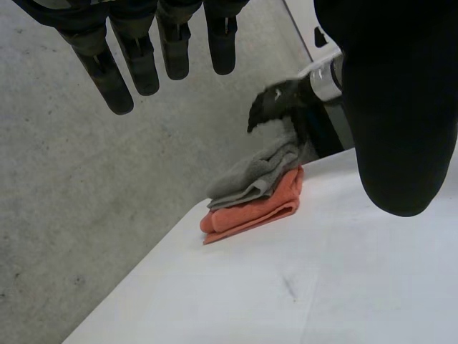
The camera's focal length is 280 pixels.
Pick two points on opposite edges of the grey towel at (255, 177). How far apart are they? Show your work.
True span: about 23.5 cm
Edge pixels: (207, 206), (297, 153)
Span in pixels = sqrt((297 - 207)^2 + (206 - 153)^2) = 104 px
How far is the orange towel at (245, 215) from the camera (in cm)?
61.3
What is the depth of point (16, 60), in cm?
66.9
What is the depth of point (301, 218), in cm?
49.6
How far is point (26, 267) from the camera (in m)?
0.573
